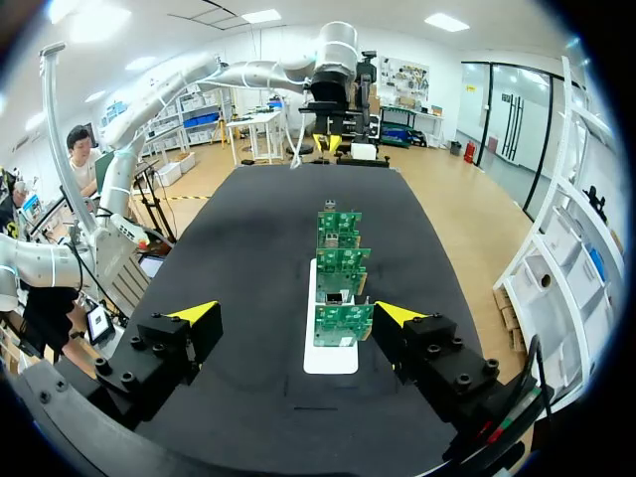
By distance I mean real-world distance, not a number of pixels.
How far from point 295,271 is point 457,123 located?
16.448 ft

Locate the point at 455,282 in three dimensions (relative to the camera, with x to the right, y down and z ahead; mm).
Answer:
(319, 108, 351)

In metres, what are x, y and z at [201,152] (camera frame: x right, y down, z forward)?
(-2.003, -1.534, 3.513)

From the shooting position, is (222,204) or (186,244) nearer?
(186,244)

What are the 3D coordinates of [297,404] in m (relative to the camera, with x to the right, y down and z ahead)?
(-0.010, 0.236, 0.214)

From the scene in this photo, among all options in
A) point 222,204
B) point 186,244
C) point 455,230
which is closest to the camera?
point 186,244

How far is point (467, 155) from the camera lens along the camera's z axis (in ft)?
10.039

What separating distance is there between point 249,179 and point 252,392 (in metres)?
0.672

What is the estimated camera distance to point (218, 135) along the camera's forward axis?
12.206ft

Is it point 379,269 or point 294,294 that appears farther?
point 379,269

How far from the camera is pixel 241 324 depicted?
0.317m

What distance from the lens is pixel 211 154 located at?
10.859 ft

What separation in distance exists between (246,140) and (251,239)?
144.49 inches

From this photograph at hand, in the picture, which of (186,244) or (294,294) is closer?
(294,294)

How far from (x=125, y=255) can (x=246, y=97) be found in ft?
12.982

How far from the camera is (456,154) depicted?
3.261 m

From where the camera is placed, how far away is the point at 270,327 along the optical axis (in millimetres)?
314

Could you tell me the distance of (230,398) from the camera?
0.703 feet

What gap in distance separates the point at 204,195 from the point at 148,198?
0.823 metres

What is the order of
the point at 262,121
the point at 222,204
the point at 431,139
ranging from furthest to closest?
the point at 431,139 → the point at 262,121 → the point at 222,204

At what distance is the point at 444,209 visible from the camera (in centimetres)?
183.6

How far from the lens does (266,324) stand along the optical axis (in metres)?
0.319

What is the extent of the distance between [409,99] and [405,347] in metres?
4.515
